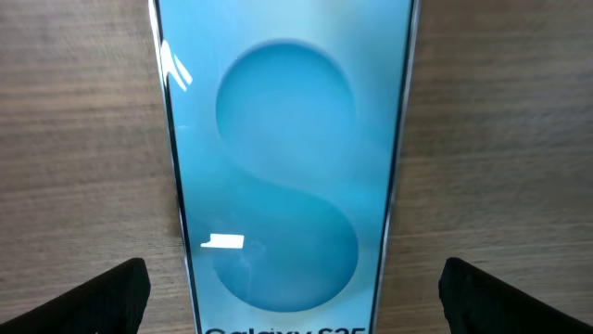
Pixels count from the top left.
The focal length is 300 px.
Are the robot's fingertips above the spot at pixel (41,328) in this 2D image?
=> yes
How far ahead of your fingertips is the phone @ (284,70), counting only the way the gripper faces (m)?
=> 0.023
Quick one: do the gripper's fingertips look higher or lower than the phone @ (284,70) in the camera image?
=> lower
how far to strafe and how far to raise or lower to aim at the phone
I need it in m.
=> 0.003 left, 0.059 up
